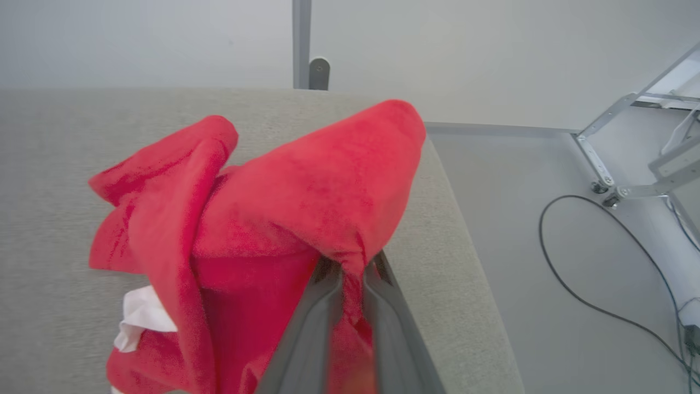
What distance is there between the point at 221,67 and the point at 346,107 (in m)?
0.301

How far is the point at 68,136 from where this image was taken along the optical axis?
0.244 meters

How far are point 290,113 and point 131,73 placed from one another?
0.366 m

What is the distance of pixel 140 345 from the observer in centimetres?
15.1

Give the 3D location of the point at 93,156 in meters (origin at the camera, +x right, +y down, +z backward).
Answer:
(-0.234, -0.037, -0.237)

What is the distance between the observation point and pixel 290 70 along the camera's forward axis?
52.6cm

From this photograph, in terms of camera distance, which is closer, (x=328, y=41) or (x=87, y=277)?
(x=87, y=277)

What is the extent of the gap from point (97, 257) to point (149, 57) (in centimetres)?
41.5

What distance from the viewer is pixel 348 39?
496 millimetres

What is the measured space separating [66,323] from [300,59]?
495 mm

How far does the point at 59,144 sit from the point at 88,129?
2.7cm

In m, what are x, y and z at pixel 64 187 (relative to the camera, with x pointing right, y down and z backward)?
(-0.239, -0.008, -0.215)

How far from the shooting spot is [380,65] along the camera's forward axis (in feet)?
1.843

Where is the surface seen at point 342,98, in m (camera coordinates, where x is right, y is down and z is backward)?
(-0.009, -0.129, -0.354)

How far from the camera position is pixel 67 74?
433 mm

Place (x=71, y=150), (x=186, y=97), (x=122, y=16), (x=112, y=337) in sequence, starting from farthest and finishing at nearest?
(x=122, y=16), (x=186, y=97), (x=71, y=150), (x=112, y=337)

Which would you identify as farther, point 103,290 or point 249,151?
point 249,151

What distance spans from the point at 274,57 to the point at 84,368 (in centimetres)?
49.7

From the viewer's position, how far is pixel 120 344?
0.482 ft

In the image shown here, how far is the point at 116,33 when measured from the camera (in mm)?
400

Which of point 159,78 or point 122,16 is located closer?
point 122,16

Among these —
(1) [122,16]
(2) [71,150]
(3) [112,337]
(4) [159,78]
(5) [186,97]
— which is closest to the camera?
(3) [112,337]

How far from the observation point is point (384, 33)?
49.9cm
